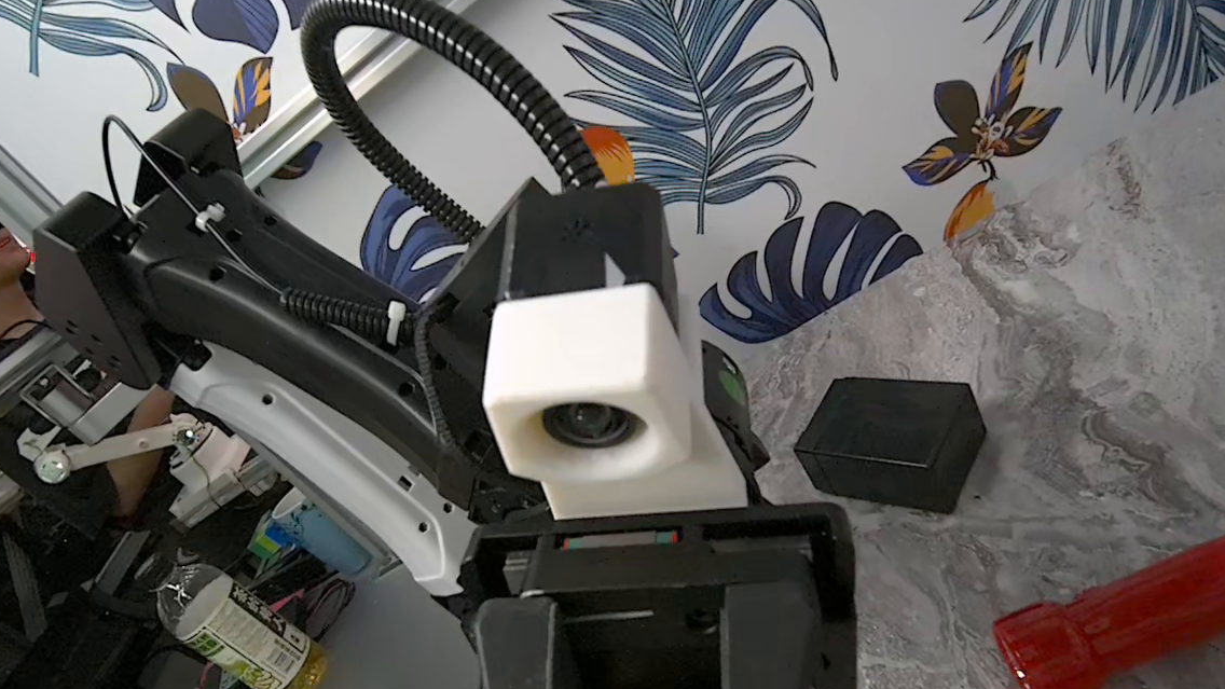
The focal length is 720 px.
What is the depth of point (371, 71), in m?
0.586
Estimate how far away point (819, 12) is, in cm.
61.7
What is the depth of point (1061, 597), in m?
0.398
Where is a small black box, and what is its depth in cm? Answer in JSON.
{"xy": [894, 436], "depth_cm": 48.4}
